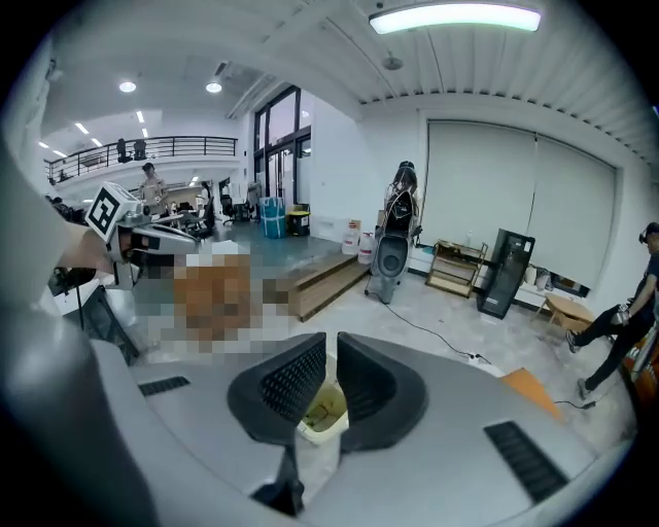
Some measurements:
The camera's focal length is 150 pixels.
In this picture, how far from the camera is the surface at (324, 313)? About 165 centimeters.
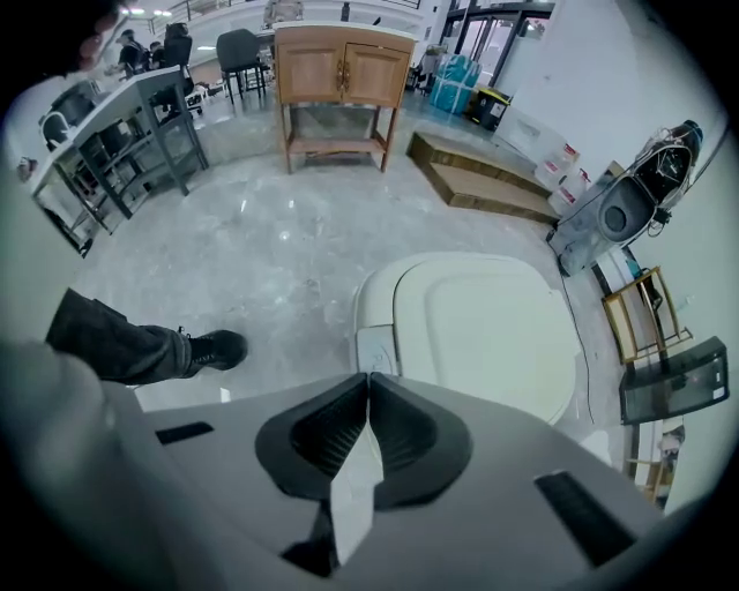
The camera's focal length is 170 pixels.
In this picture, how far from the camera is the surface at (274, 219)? About 69 centimeters.
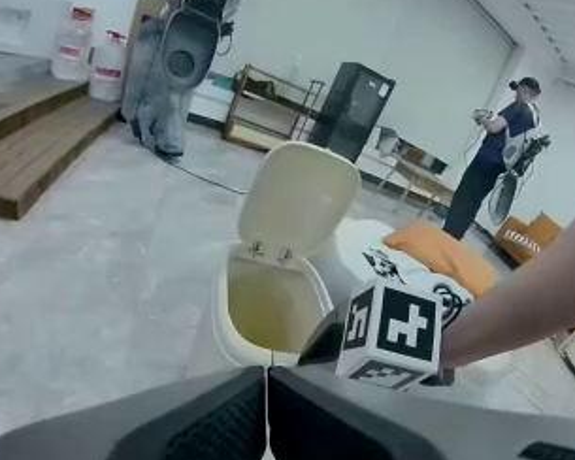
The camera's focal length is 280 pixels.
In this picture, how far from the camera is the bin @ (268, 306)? About 64 centimeters.
